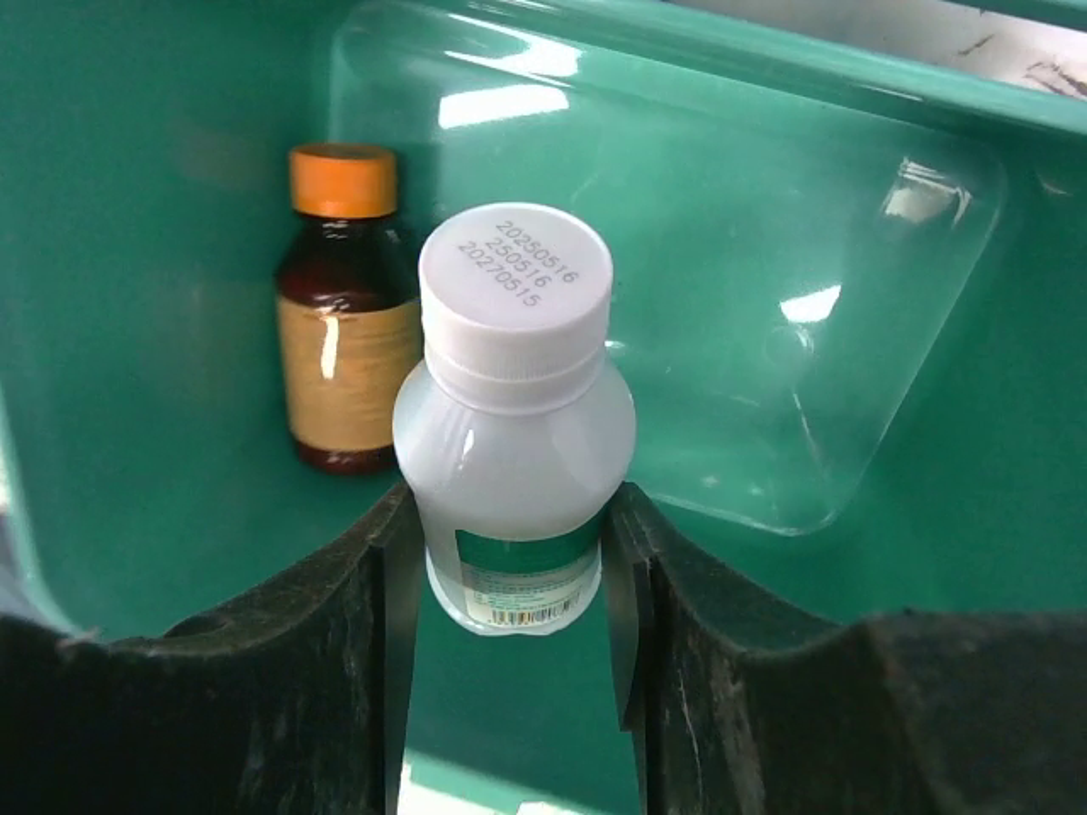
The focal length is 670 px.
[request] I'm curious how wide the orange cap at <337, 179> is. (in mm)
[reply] It measures about 28 mm.
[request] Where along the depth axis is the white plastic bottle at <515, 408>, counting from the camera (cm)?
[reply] 10.3 cm.
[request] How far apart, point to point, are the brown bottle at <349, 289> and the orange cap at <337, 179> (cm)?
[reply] Straight line: 3.0 cm.
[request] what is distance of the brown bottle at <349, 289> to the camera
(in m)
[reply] Its depth is about 0.192 m.
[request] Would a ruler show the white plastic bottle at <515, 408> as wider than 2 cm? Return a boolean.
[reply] true
